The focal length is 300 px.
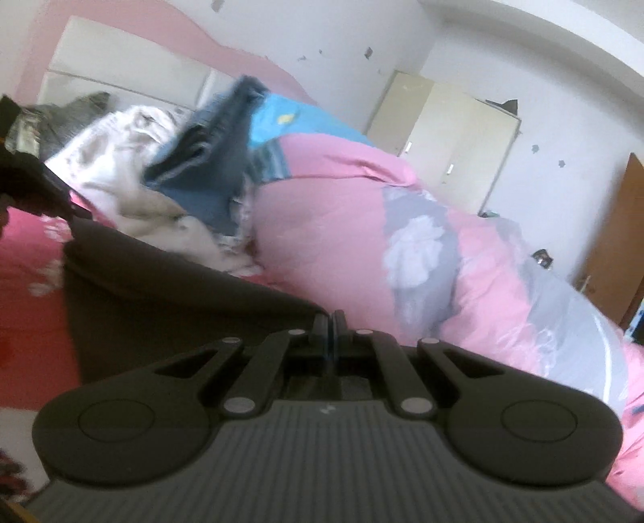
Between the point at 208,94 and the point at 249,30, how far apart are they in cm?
41.3

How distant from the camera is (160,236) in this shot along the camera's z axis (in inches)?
17.48

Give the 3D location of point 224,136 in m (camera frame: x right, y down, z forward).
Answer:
(-0.162, -0.181, 0.430)

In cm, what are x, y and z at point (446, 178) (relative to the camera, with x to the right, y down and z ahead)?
(94.1, -57.6, 219.8)

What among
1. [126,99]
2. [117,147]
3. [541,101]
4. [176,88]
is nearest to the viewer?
[117,147]

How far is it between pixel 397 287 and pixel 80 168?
2.035 ft

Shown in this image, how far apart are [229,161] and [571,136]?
9.103 ft

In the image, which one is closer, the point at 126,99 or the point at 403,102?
the point at 126,99

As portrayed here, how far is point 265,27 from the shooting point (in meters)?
1.151

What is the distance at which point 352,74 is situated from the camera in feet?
6.157

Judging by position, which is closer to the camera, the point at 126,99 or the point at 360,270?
the point at 360,270

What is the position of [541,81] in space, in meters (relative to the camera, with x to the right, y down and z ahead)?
(1.990, -1.576, 1.921)

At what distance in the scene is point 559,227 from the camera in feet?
6.403

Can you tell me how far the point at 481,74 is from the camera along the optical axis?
88.93 inches

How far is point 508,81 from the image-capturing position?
6.941 feet

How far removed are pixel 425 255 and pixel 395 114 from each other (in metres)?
2.270

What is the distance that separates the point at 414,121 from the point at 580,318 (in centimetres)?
227.0

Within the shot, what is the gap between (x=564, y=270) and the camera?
193.8 centimetres

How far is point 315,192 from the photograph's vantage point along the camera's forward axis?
52.7 cm

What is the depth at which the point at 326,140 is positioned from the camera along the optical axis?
56.3 cm

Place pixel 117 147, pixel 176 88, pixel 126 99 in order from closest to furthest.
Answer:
pixel 117 147 → pixel 126 99 → pixel 176 88

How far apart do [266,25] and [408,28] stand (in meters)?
1.608

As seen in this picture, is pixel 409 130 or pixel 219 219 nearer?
pixel 219 219
